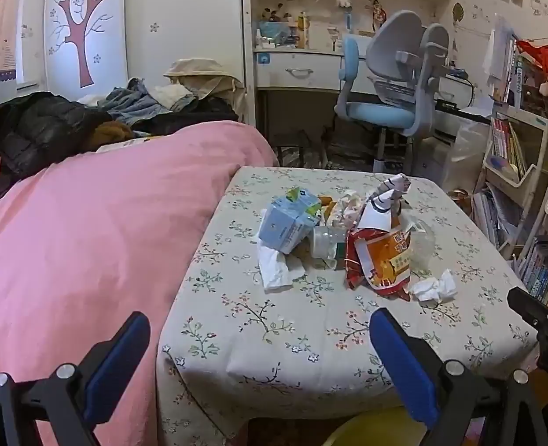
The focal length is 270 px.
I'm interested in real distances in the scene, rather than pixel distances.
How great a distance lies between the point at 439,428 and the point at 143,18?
1595 mm

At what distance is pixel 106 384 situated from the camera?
62 millimetres

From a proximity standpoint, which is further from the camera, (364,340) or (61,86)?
(61,86)

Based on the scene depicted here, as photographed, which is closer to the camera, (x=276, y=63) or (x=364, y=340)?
(x=364, y=340)

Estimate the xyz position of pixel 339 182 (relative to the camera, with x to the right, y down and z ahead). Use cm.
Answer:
(14.4, -8.9, 57.8)

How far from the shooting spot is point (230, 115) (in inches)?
41.81

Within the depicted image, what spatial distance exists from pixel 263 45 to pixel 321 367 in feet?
4.565

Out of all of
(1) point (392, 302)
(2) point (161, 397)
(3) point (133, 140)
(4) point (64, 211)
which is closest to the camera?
(2) point (161, 397)

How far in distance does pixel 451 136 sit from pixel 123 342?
1.352m

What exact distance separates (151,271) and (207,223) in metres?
0.145

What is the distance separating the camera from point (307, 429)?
44.5 cm

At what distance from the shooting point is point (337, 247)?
0.319 m

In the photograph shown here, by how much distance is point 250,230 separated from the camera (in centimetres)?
40.8

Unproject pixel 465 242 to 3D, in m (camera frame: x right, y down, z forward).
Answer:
(0.333, 0.028, 0.386)

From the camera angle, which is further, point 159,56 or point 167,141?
point 159,56

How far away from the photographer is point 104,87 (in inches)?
44.39

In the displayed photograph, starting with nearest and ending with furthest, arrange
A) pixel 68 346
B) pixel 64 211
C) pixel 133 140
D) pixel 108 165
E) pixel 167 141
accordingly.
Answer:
pixel 68 346 < pixel 64 211 < pixel 108 165 < pixel 167 141 < pixel 133 140

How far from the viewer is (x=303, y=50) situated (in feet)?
3.685

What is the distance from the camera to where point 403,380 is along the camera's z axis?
75mm

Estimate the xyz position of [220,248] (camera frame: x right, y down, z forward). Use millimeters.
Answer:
(-73, 34, 365)

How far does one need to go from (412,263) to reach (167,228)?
349 millimetres

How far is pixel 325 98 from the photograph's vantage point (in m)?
1.670

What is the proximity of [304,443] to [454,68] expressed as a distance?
6.399ft
